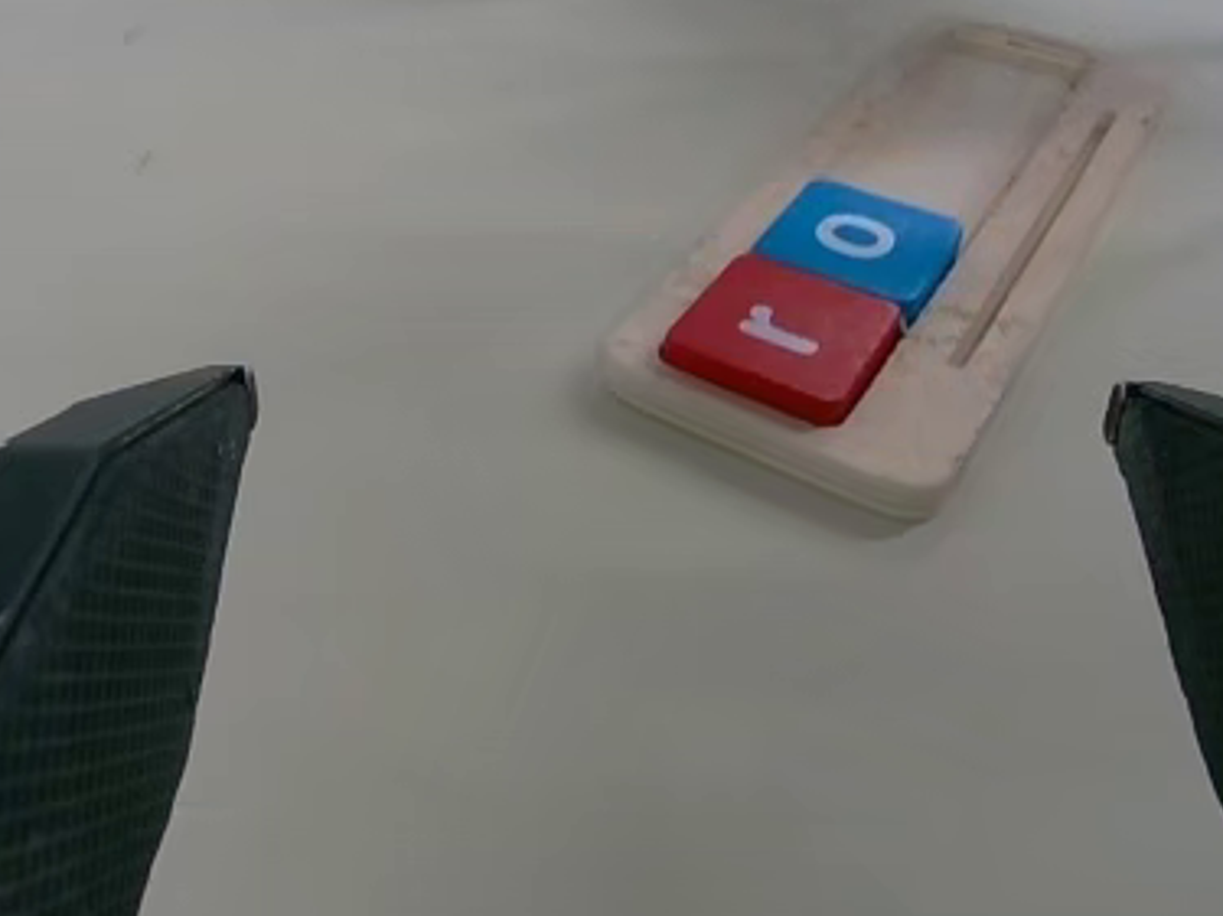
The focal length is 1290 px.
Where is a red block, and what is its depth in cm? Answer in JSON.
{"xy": [777, 334], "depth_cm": 20.1}
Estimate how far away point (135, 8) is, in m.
0.326
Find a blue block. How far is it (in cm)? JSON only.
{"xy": [849, 236], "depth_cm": 22.7}
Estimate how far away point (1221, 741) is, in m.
0.085
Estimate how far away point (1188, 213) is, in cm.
26.1
